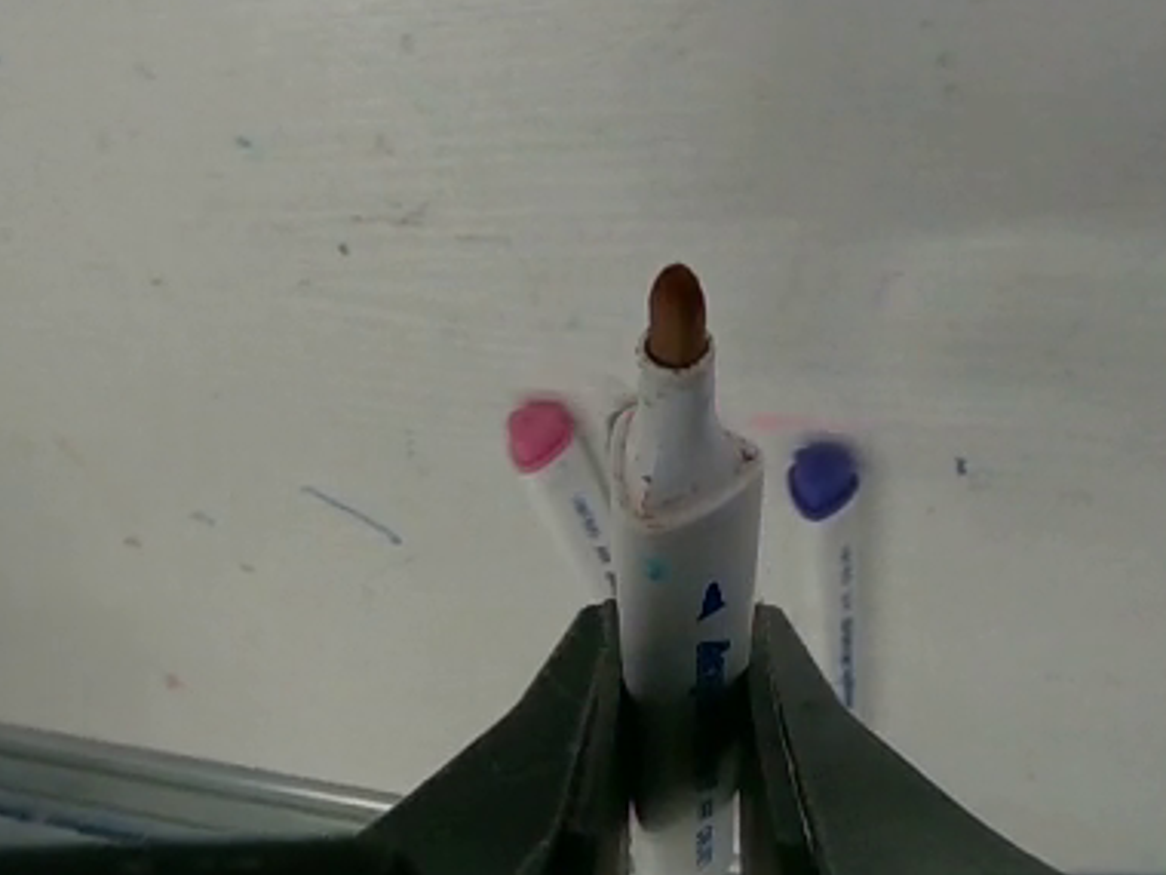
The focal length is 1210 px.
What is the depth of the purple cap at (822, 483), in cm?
21.2
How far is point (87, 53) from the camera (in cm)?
19.6
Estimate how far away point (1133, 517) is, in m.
0.21
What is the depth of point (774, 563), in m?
0.24
